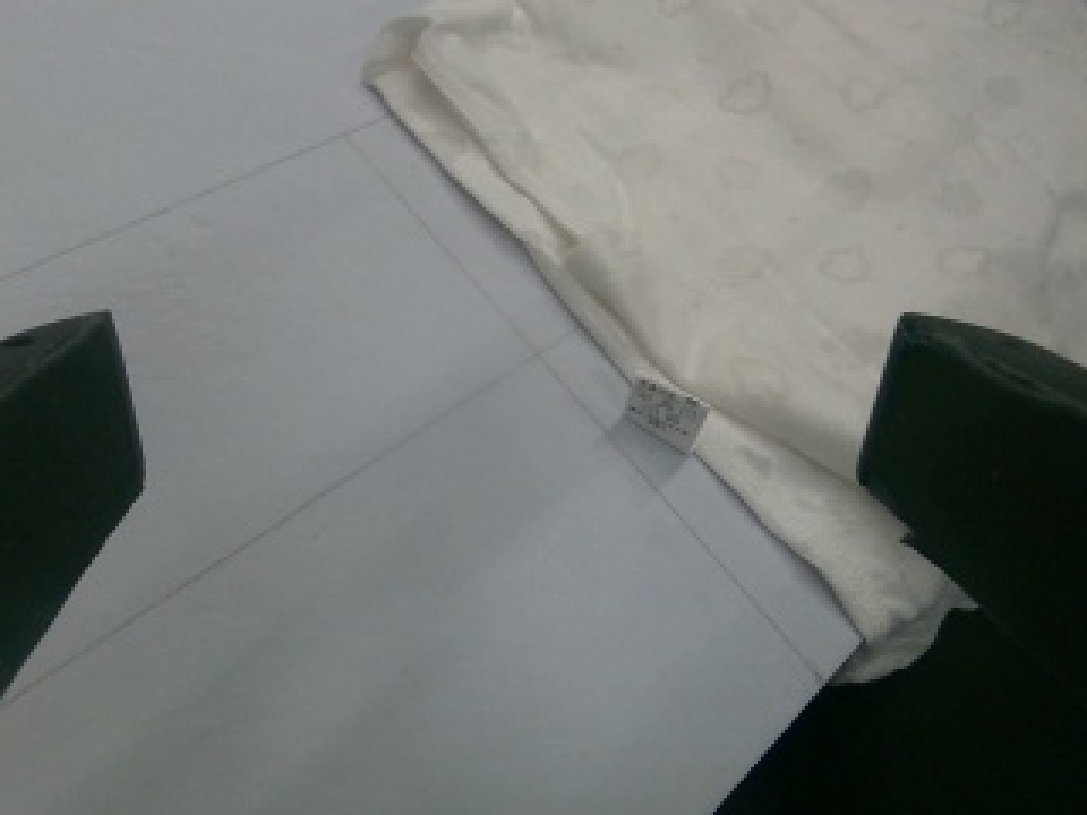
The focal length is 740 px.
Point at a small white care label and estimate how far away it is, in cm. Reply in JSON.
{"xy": [667, 412], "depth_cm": 18.7}
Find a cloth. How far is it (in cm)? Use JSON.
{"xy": [776, 171], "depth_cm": 24.5}
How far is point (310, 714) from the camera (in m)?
0.153
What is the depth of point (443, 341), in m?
0.199
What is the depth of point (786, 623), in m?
0.181
